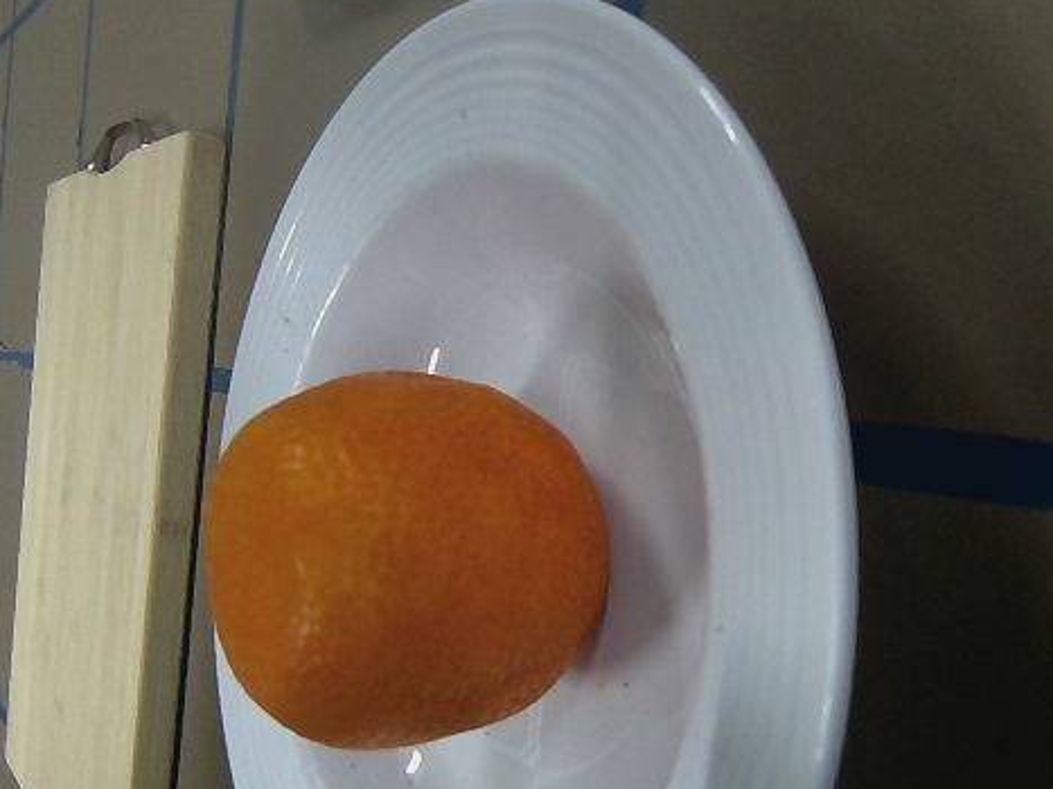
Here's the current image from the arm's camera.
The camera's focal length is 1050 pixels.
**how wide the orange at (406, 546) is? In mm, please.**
73 millimeters

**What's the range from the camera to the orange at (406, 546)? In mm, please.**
171 millimeters

